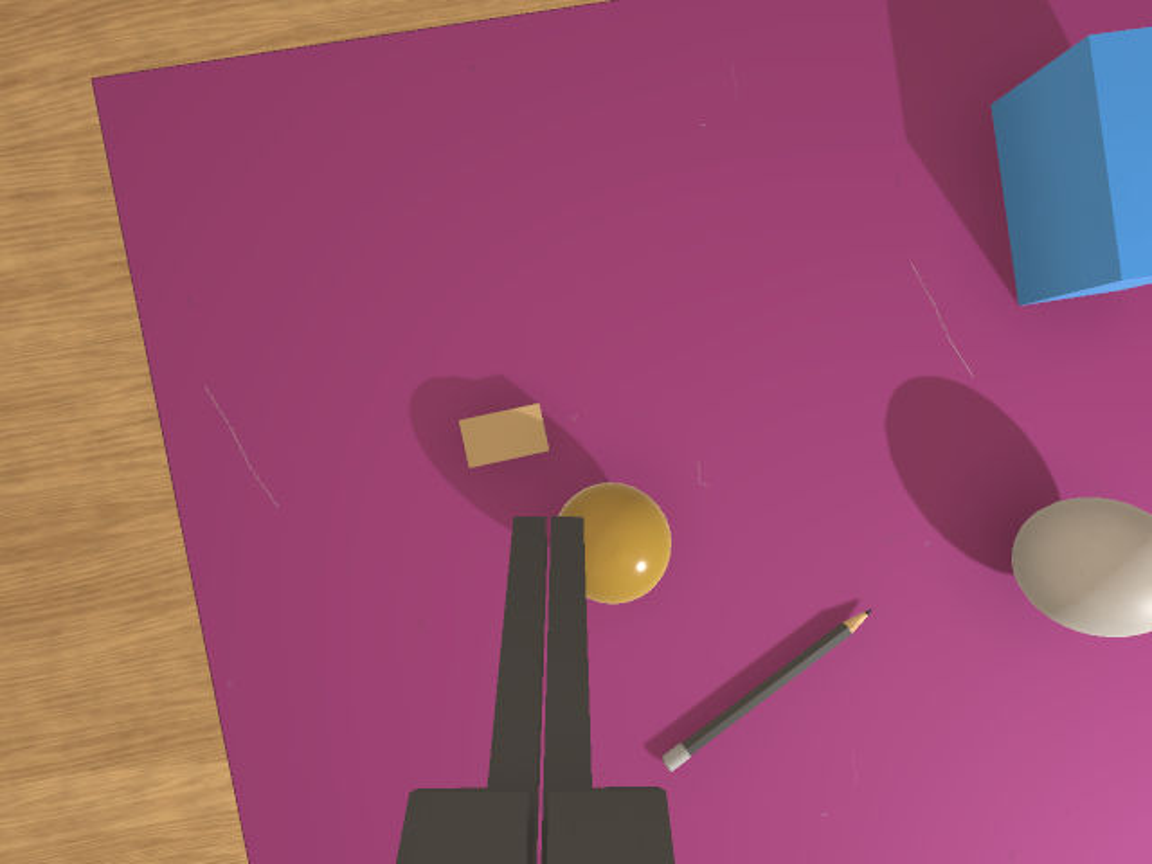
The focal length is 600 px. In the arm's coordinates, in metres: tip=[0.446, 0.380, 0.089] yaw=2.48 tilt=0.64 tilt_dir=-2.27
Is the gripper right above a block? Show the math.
Block: at (504, 436)
Going straight down, the gripper lands at: (546, 475)
Offset right in the picture ≈ -0.021 m
Offset up in the picture ≈ 0.020 m
Picture right, in the arm's axes = (cos(yaw), sin(yaw)) = (cos(2.48), sin(2.48)) = (-0.789, 0.614)
Picture up, in the arm's axes = (-sin(yaw), cos(yaw)) = (-0.614, -0.789)
Move = offset right × picture right + offset up × picture up = -0.021 × (-0.789, 0.614) + 0.020 × (-0.614, -0.789) = (0.004, -0.029) m
New position = tip + move = (0.446, 0.380) + (0.004, -0.029) = (0.450, 0.351) m
Length of the move = √(0.004² + (-0.029)²) = 0.029 m
Lined up (within 0.02 m)? 0.029 ≥ 0.02, so no
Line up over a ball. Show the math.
Ball: at (620, 540)
Going straight down, the gripper lands at: (546, 475)
Offset right in the picture ≈ 0.032 m
Offset up in the picture ≈ -0.023 m
Picture right, in the arm's axes = (cos(yaw), sin(yaw)) = (cos(2.48), sin(2.48)) = (-0.789, 0.614)
Picture up, in the arm's axes = (-sin(yaw), cos(yaw)) = (-0.614, -0.789)
Move = offset right × picture right + offset up × picture up = 0.032 × (-0.789, 0.614) + (-0.023) × (-0.614, -0.789) = (-0.011, 0.038) m
New position = tip + move = (0.446, 0.380) + (-0.011, 0.038) = (0.435, 0.418) m
Length of the move = √((-0.011)² + 0.038²) = 0.040 m
Already lined up (within 0.02 m)? 0.040 ≥ 0.02, so no
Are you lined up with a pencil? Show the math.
Pencil: at (762, 692)
Going straight down, the gripper lands at: (546, 475)
Offset right in the picture ≈ 0.114 m
Offset up in the picture ≈ -0.112 m
Picture right, in the arm's axes = (cos(yaw), sin(yaw)) = (cos(2.48), sin(2.48)) = (-0.789, 0.614)
Picture up, in the arm's axes = (-sin(yaw), cos(yaw)) = (-0.614, -0.789)
Move = offset right × picture right + offset up × picture up = 0.114 × (-0.789, 0.614) + (-0.112) × (-0.614, -0.789) = (-0.021, 0.158) m
New position = tip + move = (0.446, 0.380) + (-0.021, 0.158) = (0.425, 0.538) m
Length of the move = √((-0.021)² + 0.158²) = 0.159 m
Lined up (within 0.02 m)? 0.159 ≥ 0.02, so no
